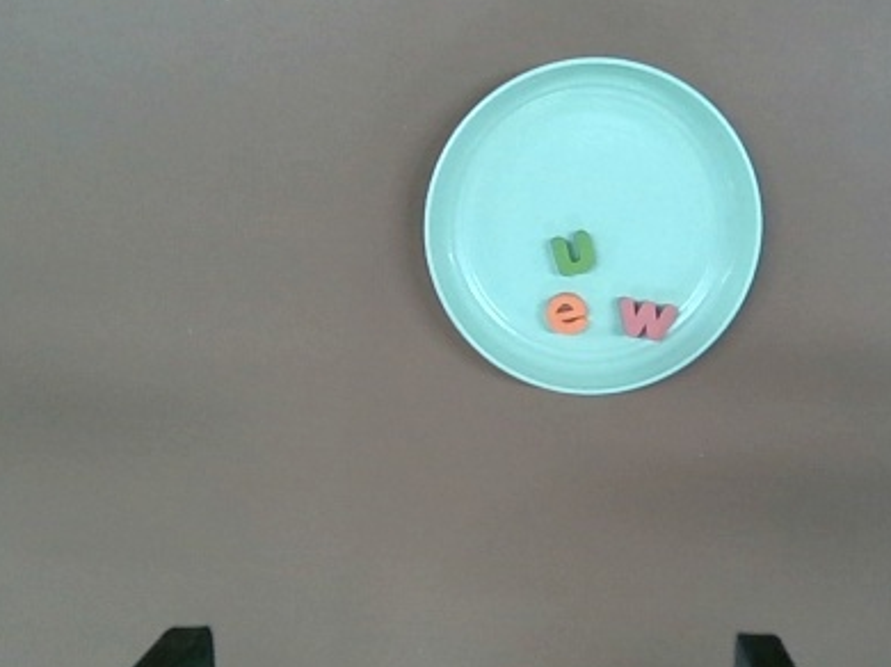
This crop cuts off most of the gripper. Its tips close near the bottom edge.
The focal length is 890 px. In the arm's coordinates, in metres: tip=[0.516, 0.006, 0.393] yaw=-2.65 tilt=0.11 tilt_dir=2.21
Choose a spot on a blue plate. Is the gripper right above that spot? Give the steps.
Blue plate: at (608, 147)
Spot straight below the gripper: (505, 288)
Gap right in the image: about 0.062 m
Gap up in the image: about 0.085 m
Image right, in the arm's axes = (cos(yaw), sin(yaw)) = (cos(-2.65), sin(-2.65)) = (-0.882, -0.472)
Image up, in the arm's axes = (-sin(yaw), cos(yaw)) = (0.472, -0.882)
Move = gap right * image right + gap up * image up = 0.062 * (-0.882, -0.472) + 0.085 * (0.472, -0.882) = (-0.015, -0.104) m
Goal = tip + move = (0.516, 0.006) + (-0.015, -0.104) = (0.501, -0.098) m
Distance to move = sqrt((-0.015)^2 + (-0.104)^2) = 0.105 m
Lined up (within 0.02 m)? 0.105 >= 0.02, so no
